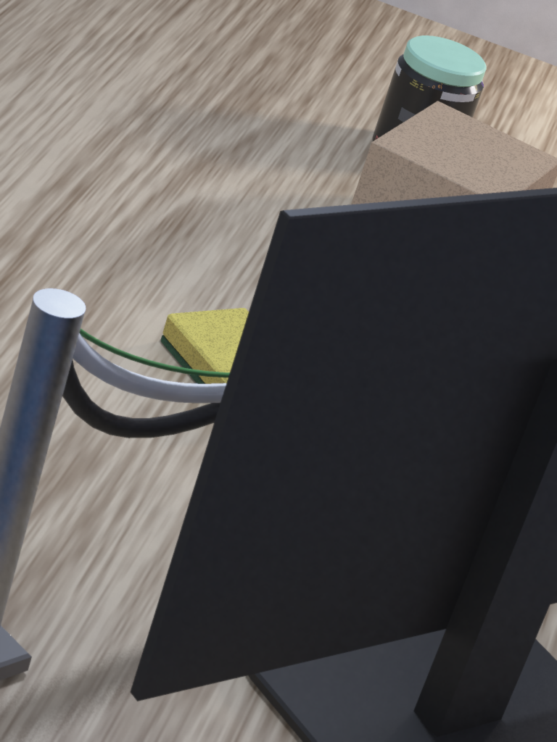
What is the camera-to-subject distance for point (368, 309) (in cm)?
118.5

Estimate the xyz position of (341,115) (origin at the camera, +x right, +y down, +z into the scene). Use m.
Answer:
(0.061, -0.248, 2.202)

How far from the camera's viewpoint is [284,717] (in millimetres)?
1408

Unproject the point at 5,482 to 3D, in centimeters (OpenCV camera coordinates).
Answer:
(-15.6, 6.4, 129.7)

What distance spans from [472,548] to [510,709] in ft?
0.495

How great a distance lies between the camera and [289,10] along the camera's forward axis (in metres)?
2.392

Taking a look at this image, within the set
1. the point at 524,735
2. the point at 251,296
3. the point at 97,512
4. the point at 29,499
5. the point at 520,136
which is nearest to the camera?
the point at 29,499

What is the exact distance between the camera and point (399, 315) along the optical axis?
1.203 metres

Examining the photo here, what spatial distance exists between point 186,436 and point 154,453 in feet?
0.125

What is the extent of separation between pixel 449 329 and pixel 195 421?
223mm

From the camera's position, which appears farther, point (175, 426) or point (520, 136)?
point (520, 136)

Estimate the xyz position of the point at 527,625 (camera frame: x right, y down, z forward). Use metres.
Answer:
(0.154, 0.158, 1.407)

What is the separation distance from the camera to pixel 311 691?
142.7 cm

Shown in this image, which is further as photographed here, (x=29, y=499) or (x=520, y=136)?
(x=520, y=136)

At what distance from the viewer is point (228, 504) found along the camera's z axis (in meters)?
1.213

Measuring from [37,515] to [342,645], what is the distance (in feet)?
0.884

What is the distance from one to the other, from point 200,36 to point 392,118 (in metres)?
0.255

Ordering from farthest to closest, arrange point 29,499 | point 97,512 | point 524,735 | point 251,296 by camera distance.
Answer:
1. point 251,296
2. point 97,512
3. point 524,735
4. point 29,499

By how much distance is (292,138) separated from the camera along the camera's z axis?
2.129m

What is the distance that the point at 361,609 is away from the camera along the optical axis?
134.2cm

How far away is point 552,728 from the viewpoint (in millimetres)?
1462

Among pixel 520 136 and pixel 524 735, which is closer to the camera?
pixel 524 735

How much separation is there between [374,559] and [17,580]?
263 millimetres
